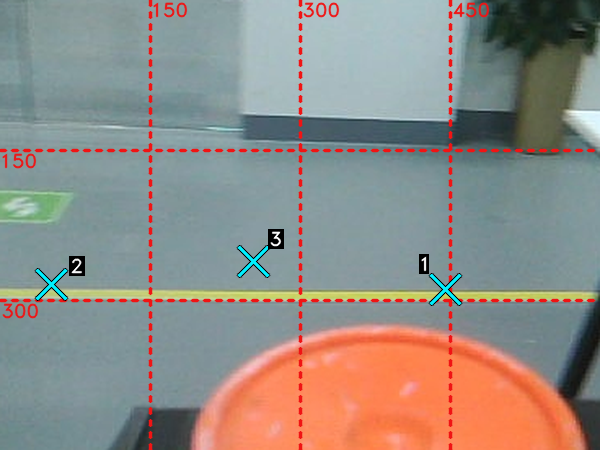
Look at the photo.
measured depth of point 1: 239 centimeters
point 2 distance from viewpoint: 232 centimeters
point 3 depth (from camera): 251 centimeters
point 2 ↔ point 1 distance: 113 centimeters
